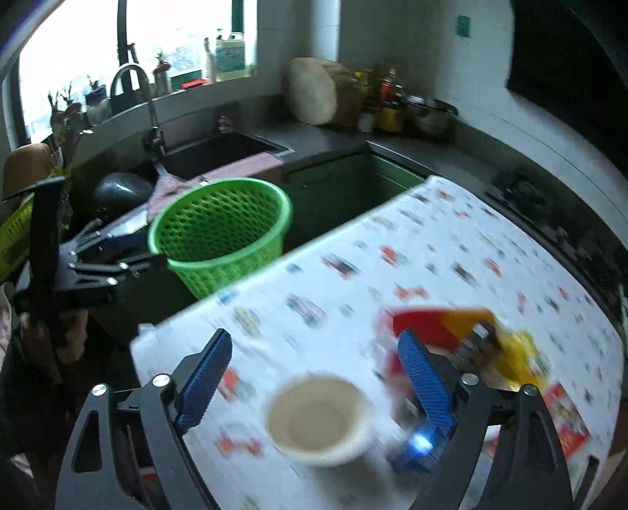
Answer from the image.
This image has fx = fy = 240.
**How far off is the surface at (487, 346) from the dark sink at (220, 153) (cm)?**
My estimate is 100.4 cm.

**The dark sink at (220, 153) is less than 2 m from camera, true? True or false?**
true

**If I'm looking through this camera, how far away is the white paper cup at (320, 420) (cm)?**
Somewhere near 15.0 cm.

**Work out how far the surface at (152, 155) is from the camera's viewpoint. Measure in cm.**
Maybe 71.2 cm.

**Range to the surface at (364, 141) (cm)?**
Around 77.6 cm.

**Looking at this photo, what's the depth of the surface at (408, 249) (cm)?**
It's about 37.4 cm away.

